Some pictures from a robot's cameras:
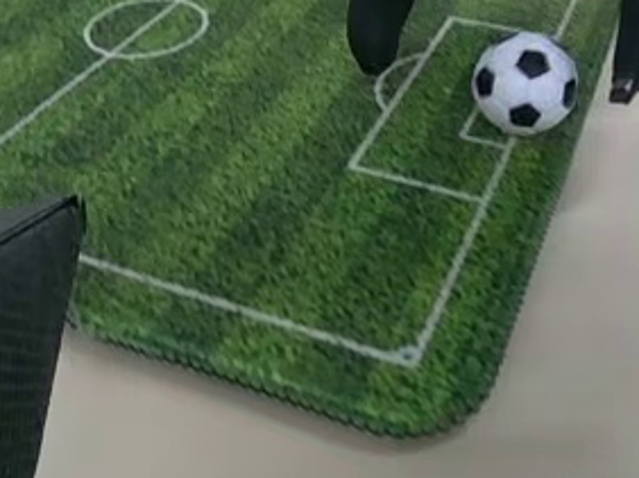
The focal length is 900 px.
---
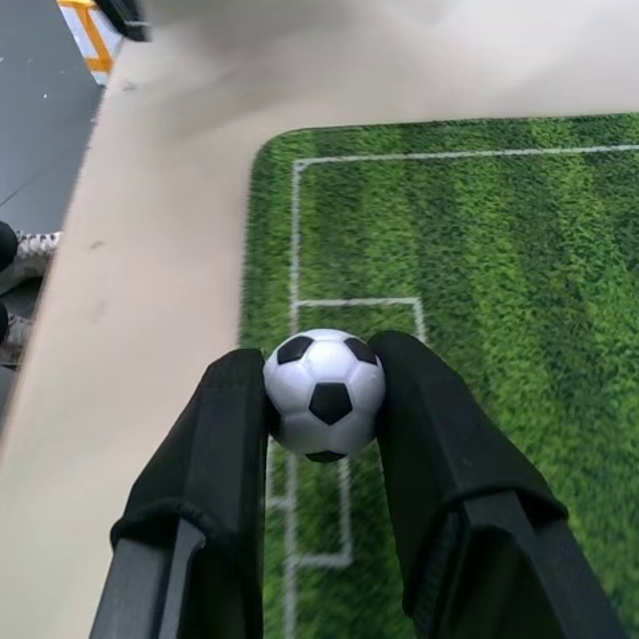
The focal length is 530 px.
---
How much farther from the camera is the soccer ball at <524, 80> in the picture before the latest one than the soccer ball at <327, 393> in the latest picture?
4.3 in
